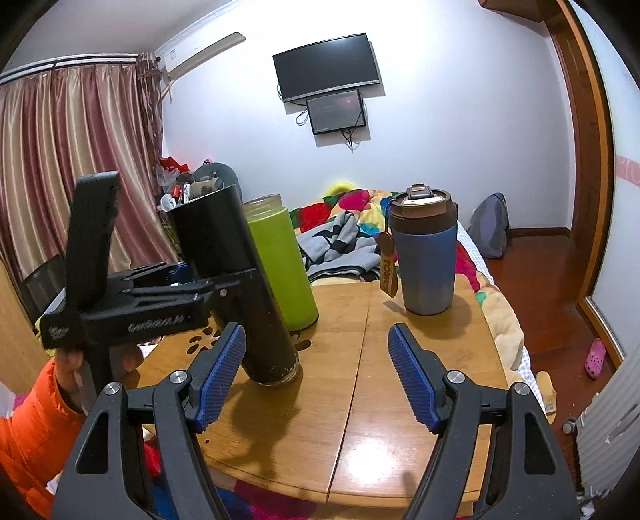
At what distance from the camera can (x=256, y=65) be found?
4.863 feet

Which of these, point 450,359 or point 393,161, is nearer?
point 450,359

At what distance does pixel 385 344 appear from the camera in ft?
0.90

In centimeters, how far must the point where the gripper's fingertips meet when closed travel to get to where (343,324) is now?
20.6

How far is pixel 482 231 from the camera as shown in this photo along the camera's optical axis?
1.46 metres

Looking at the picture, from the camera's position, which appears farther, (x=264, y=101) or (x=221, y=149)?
(x=221, y=149)

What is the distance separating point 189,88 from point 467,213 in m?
2.72

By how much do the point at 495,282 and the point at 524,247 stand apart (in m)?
0.68

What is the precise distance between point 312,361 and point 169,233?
83.52 inches

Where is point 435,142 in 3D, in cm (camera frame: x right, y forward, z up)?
(88.7, 149.2, 90.5)

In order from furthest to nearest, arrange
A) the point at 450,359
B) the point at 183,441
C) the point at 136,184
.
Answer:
the point at 136,184
the point at 450,359
the point at 183,441

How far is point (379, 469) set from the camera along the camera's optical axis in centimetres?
14.3

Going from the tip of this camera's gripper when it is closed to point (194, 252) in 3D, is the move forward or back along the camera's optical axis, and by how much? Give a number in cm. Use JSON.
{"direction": "forward", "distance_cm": 4.2}

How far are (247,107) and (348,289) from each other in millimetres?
1963

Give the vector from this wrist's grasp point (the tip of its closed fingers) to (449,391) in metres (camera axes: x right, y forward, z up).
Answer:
(0.046, -0.060, -0.008)

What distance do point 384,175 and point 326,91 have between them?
0.78 meters

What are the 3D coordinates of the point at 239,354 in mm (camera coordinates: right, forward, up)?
(-36, 107, -42)

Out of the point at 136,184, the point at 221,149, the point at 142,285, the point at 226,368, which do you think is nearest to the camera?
the point at 226,368

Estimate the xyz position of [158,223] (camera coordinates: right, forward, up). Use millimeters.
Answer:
(-1354, 1807, 362)

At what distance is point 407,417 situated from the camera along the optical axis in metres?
0.18

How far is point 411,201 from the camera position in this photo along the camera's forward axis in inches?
9.46

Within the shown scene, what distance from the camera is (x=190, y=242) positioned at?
16.8 centimetres

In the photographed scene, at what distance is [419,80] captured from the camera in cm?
128.6

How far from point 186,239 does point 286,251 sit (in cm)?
14.3

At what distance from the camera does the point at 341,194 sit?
1.02 metres

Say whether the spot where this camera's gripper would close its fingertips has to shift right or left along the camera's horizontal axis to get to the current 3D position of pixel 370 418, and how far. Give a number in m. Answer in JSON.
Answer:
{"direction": "right", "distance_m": 0.050}
